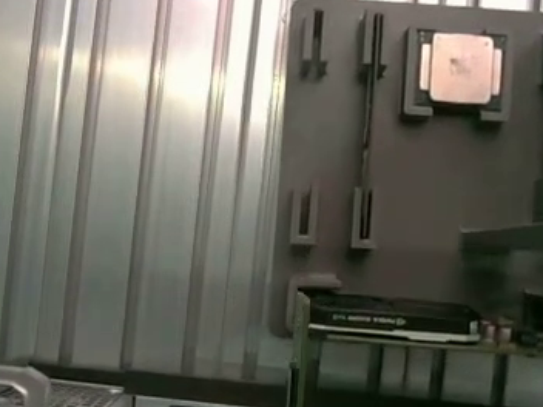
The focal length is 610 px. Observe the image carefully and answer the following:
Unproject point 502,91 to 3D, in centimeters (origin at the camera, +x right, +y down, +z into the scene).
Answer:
(14.1, -6.8, 38.1)

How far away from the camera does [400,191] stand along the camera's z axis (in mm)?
384

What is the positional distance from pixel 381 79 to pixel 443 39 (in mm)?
43

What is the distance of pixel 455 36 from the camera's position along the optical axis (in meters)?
0.38

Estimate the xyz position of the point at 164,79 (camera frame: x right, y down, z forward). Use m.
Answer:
(-0.070, -0.080, 0.399)

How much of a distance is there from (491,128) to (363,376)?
176 millimetres

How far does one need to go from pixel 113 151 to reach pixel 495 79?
0.24m

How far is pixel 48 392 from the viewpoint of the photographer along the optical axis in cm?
25.1

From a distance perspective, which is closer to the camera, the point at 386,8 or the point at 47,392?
the point at 47,392

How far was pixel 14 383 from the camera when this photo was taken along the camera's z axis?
24.7cm

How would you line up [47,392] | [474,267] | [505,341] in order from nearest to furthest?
[47,392]
[505,341]
[474,267]

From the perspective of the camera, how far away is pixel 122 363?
37.9 cm

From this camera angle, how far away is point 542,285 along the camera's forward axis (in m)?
0.38

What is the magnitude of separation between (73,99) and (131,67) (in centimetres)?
4.3

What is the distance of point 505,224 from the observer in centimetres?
38.4

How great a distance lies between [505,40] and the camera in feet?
1.26

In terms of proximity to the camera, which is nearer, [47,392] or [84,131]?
[47,392]

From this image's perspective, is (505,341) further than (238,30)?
No

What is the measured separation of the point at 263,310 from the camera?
0.39 meters

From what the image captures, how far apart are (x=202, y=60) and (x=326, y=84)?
0.267ft

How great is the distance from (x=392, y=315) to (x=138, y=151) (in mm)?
194

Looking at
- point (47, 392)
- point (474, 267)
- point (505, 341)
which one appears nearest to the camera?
point (47, 392)

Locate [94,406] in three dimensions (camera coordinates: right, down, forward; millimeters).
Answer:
(-98, 113, 327)
